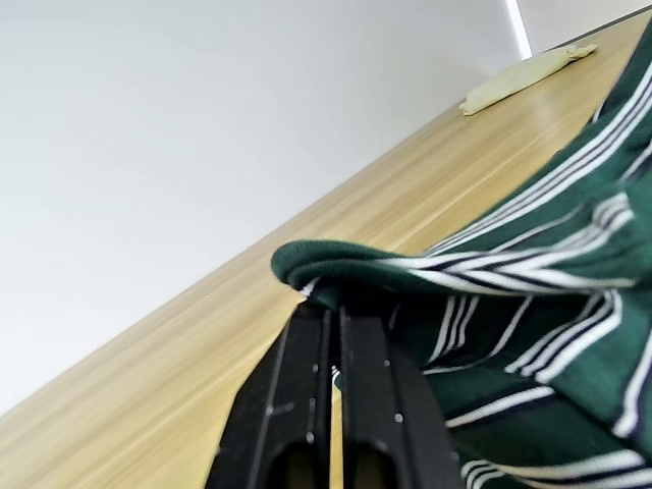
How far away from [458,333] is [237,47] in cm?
70.9

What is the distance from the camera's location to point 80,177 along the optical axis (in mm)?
546

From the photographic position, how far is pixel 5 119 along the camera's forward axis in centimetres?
49.0

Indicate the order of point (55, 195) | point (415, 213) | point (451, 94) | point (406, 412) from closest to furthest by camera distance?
point (406, 412) → point (415, 213) → point (55, 195) → point (451, 94)

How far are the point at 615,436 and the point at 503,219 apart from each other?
0.391 ft

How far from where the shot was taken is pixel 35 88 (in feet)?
1.635

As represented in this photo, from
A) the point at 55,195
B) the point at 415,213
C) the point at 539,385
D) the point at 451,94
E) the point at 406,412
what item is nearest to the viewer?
the point at 406,412

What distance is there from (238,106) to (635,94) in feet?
2.046

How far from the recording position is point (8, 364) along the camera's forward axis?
54.6 centimetres

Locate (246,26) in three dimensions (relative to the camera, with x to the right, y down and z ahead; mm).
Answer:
(-166, -465, 604)

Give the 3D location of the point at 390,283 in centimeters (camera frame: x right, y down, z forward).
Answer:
(1.7, 0.5, 8.7)

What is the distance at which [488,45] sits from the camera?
0.832 meters

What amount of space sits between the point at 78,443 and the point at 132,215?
0.403m

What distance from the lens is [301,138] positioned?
2.252 ft

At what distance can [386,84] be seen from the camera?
73.8 cm

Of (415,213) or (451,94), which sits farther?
(451,94)

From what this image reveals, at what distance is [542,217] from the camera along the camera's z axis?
15.7cm

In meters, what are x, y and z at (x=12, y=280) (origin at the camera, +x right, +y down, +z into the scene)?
(-0.553, 0.028, 0.530)

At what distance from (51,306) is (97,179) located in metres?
0.246

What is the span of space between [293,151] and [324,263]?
2.158 ft

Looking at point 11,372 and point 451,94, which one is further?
point 451,94

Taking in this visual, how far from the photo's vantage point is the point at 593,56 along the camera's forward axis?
0.546 m

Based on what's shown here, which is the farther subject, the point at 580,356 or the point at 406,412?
the point at 580,356
